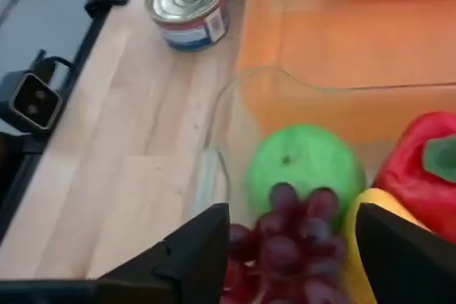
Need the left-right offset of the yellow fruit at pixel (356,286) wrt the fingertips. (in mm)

For the fingers to line up with the yellow fruit at pixel (356,286), the hand should shift 40 mm right.

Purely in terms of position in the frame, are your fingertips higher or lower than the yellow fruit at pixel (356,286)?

The fingertips are higher in the frame.

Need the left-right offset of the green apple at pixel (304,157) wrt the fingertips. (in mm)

For the fingers to line up with the green apple at pixel (304,157), the hand should shift 14 mm right.

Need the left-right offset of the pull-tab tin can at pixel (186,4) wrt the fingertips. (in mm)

For the fingers to line up with the pull-tab tin can at pixel (186,4), the hand should shift 88 mm left.

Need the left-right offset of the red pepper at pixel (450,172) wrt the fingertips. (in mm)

For the fingers to line up with the red pepper at pixel (450,172), the hand should shift 89 mm right.

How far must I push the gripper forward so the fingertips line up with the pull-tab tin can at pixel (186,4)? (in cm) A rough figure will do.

For the fingertips to be even with the pull-tab tin can at pixel (186,4), the arm must advance 26 cm.

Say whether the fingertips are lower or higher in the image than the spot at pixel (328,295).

In the image, the fingertips appear higher than the spot at pixel (328,295).

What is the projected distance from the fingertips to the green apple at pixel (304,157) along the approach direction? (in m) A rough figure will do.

To be level with the green apple at pixel (304,157), the gripper must still advance 0.08 m.

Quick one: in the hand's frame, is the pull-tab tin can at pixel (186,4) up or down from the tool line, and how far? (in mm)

In the tool frame, the vertical correction needed to align with the pull-tab tin can at pixel (186,4) is 89 mm up.

